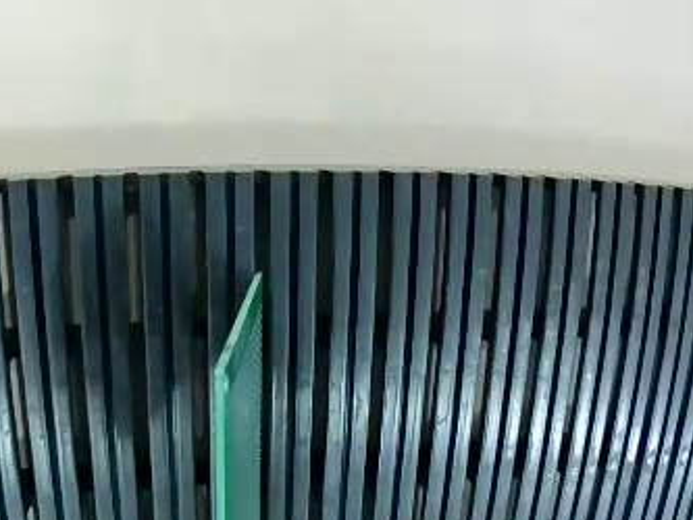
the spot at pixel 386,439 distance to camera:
0.203 m
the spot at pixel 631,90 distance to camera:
0.229 m
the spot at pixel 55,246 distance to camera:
0.168 m
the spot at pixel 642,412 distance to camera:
0.226 m
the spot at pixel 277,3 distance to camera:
0.195 m
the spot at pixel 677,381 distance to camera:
0.227 m
